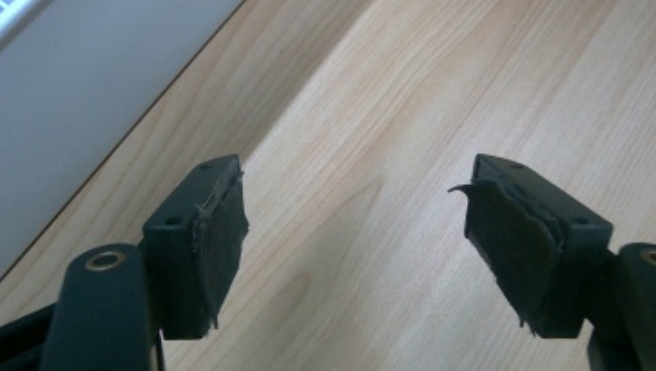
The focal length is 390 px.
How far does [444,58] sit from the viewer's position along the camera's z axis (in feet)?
0.585

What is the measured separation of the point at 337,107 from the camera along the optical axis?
0.169 meters

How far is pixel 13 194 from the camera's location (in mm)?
117

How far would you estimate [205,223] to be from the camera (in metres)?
0.077

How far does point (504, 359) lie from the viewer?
0.154 meters

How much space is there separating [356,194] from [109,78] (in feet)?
0.317

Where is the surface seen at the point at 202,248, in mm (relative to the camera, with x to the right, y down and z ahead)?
(-24, 12, 75)

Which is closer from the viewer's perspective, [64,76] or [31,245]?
[64,76]

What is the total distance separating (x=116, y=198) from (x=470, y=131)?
149 mm

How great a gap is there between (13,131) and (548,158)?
19.2 cm

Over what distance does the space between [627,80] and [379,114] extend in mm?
122

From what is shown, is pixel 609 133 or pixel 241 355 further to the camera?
pixel 609 133

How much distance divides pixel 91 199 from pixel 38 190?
2.6cm

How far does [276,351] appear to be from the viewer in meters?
0.147

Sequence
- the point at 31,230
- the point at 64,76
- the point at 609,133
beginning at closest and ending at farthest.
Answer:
the point at 64,76 < the point at 31,230 < the point at 609,133

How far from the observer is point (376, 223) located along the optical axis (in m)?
0.160

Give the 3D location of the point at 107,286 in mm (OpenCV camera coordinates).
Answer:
(-36, 17, 64)

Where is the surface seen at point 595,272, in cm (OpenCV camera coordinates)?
(5.0, 1.6, 7.3)

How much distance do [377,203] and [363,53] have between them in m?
0.068

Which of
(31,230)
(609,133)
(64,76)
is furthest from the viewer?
(609,133)

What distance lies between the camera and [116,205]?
15.3cm

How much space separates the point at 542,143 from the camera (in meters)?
0.174
